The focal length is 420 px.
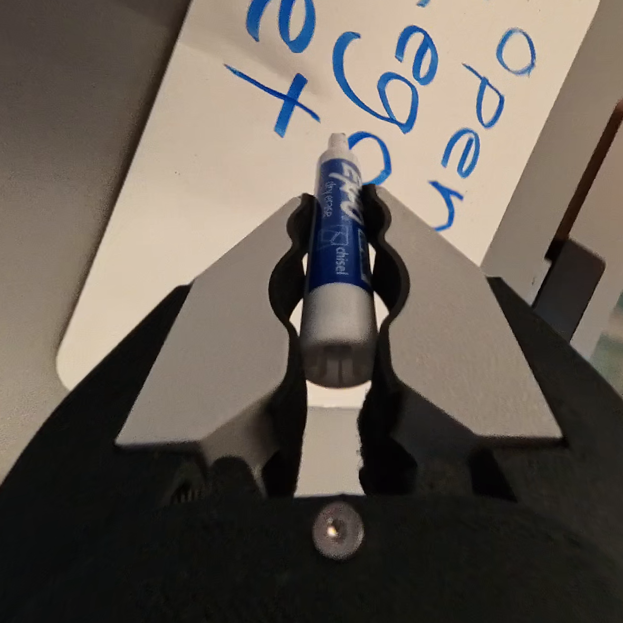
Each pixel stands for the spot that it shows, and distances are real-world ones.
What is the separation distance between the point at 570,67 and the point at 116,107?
11.13 inches

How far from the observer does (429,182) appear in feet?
0.77

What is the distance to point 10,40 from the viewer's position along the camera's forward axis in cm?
12.8

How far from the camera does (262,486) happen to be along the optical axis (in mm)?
263

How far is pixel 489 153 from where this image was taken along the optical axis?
9.84 inches

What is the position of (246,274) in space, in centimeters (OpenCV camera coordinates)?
(-1.5, -1.0, 9.9)

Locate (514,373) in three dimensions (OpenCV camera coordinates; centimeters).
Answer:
(3.6, 1.0, 7.5)

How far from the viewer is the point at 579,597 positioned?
49 mm

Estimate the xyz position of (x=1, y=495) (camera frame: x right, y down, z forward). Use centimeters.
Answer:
(-4.1, 2.3, 6.7)

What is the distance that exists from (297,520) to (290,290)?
5.6 cm

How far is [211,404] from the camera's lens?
7.4 centimetres

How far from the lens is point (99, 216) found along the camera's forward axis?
16.5cm

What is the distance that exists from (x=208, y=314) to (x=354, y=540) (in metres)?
0.05

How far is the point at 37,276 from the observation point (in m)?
0.17

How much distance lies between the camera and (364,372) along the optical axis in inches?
3.77
